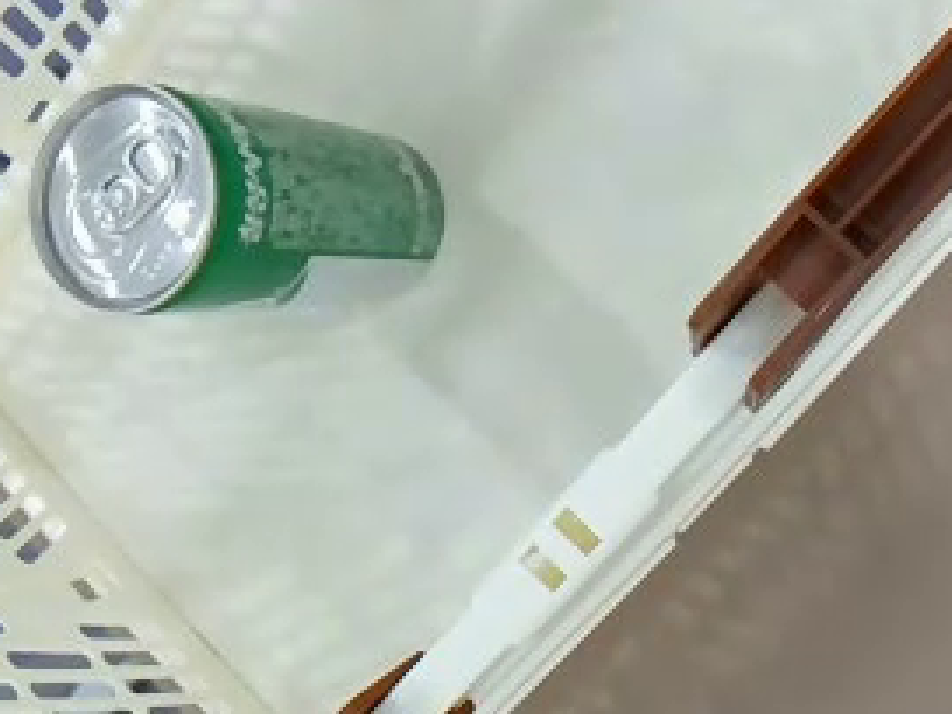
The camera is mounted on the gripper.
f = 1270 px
Let me know the depth of the green drink can at 173,201. Use millimetres. Roughly is fine. 265 mm
Can I get the width of the green drink can at 173,201, in millimetres? Roughly is fine. 45 mm
